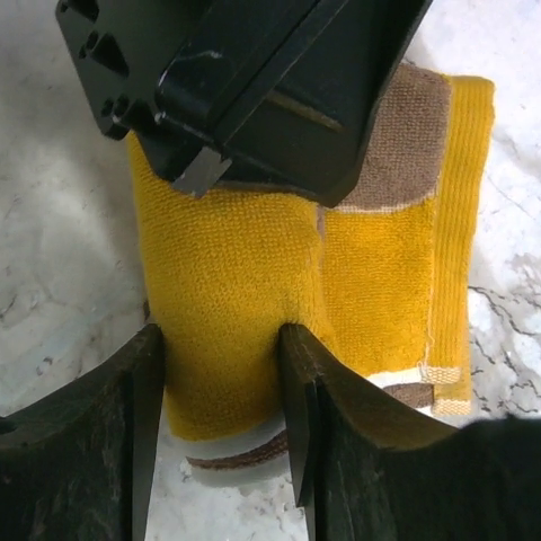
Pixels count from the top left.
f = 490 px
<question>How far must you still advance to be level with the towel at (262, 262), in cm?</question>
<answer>0.7 centimetres.</answer>
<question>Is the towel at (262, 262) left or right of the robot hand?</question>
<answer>Right.</answer>
